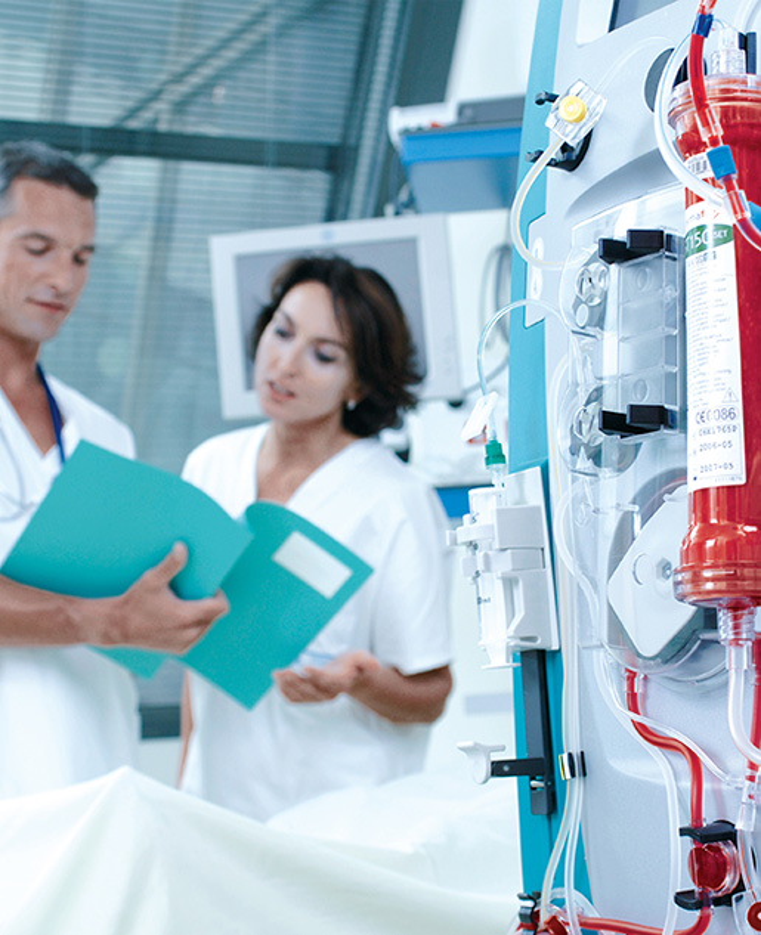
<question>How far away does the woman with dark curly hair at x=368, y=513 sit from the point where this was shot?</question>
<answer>Maybe 2099 mm.</answer>
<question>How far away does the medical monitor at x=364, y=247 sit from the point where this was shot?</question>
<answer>Maybe 2365 mm.</answer>
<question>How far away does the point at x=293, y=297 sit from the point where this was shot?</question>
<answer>Maybe 2174 mm.</answer>
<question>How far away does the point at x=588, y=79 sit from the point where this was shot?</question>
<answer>Maybe 1272 mm.</answer>
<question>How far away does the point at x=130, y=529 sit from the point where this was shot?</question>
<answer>Maybe 1795 mm.</answer>
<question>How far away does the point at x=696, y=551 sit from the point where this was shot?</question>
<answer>Maybe 1093 mm.</answer>
